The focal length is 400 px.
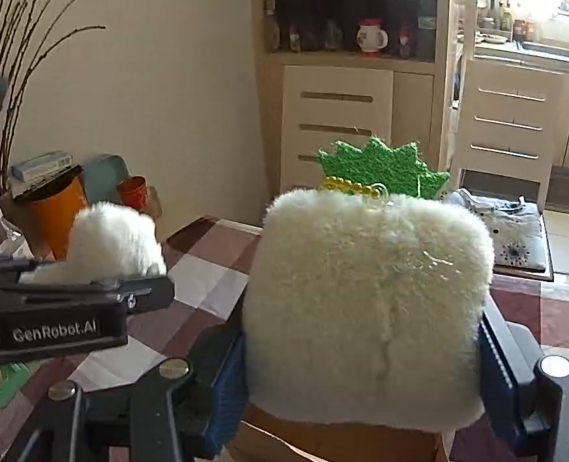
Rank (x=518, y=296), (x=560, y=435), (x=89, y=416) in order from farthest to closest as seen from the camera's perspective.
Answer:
(x=518, y=296), (x=89, y=416), (x=560, y=435)

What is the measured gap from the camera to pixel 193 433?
0.068 metres

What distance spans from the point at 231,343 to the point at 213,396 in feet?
0.052

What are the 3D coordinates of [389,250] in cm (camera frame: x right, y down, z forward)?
(2.3, 0.5, 8.8)

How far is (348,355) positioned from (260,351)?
20 millimetres

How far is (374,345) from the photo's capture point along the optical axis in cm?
8.6

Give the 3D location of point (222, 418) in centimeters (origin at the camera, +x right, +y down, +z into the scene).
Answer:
(-1.4, 3.9, 7.6)

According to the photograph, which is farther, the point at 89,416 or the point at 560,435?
the point at 89,416

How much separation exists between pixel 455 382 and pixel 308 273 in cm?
4.2

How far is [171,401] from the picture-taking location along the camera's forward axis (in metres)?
0.073

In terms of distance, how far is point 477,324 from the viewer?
8.2 centimetres

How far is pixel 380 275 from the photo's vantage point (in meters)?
0.088

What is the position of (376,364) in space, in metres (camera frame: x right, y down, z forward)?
(0.020, 0.031, 0.086)

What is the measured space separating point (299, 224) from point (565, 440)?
73 mm

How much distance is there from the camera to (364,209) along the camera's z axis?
0.095 m

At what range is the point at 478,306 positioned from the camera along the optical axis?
8.2 centimetres

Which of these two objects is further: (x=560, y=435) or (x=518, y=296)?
(x=518, y=296)

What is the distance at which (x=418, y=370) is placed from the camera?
0.083 meters

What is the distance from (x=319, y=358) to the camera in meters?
0.088

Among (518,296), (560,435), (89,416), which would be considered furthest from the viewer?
(518,296)

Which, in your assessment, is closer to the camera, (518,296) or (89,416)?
(89,416)

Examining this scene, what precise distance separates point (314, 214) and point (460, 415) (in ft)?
0.199

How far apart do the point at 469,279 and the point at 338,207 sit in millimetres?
35
